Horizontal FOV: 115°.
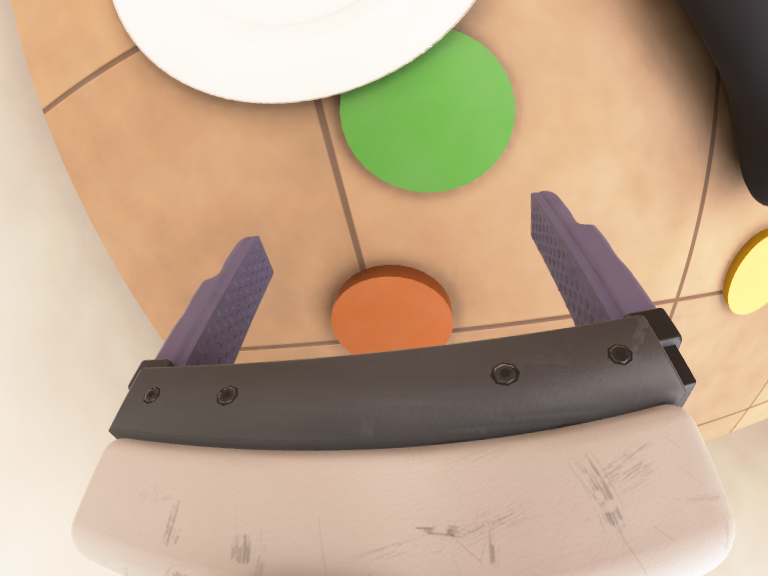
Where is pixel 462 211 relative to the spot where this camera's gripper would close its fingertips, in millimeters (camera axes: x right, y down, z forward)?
(46, -26, 83)

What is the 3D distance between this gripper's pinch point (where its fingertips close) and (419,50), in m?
0.096

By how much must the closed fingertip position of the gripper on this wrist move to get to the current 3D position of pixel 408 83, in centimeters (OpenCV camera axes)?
(0.9, -8.5, 2.9)

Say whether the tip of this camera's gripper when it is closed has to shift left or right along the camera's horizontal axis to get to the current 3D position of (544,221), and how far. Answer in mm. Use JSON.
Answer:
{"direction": "right", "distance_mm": 52}

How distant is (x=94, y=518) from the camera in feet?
0.148

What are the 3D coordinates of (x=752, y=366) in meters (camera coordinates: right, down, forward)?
(0.465, 0.099, 0.314)

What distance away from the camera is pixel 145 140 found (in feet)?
0.693

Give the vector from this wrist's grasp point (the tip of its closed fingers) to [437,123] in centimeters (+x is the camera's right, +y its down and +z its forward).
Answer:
(2.5, -6.7, 4.2)

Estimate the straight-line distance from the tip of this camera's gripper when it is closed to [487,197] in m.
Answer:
0.103

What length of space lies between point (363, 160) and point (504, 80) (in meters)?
0.091

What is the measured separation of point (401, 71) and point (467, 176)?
7.1cm

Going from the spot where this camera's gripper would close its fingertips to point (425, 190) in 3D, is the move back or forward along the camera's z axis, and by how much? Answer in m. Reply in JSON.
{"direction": "forward", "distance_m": 0.067}

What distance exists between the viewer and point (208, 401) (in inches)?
2.59

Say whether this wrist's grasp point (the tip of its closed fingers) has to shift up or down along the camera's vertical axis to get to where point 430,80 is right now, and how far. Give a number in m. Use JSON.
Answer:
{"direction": "up", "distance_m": 0.086}

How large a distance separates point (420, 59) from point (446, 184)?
0.074 m

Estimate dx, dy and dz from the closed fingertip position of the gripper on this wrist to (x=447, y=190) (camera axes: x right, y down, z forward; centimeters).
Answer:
(3.5, -3.8, 7.5)

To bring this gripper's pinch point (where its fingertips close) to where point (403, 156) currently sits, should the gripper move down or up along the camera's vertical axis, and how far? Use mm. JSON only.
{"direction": "up", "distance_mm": 52}

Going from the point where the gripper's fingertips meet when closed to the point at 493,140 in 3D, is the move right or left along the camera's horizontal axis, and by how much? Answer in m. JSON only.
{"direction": "right", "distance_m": 0.057}

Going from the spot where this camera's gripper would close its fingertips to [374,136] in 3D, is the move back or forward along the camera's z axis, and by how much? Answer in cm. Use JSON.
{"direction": "forward", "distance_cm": 4.9}

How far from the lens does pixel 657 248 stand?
23.5 centimetres
